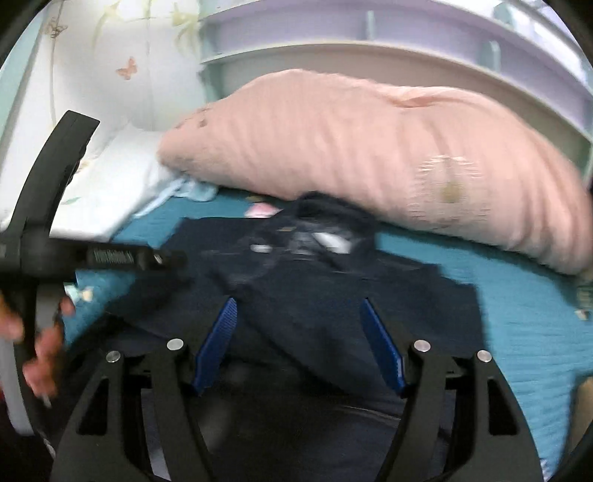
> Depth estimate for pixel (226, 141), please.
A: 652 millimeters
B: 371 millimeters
B
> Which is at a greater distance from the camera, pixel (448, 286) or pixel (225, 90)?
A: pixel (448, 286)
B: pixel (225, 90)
B
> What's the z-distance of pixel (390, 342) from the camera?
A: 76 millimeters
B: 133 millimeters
A
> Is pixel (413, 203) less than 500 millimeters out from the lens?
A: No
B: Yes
B
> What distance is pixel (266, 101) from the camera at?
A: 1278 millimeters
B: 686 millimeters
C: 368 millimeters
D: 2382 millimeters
C
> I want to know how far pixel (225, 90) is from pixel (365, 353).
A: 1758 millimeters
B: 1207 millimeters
B
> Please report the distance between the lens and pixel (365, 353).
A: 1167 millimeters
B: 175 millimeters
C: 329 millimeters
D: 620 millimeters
B
